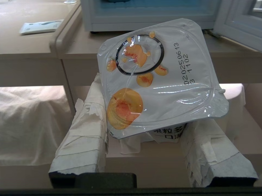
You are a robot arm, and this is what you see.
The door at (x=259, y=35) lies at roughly 371 millimetres from the camera.
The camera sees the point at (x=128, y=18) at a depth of 456 millimetres.
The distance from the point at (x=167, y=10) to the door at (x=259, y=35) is 232 millimetres.
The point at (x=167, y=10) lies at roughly 486 millimetres from the camera.
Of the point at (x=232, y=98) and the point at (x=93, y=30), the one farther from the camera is the point at (x=232, y=98).
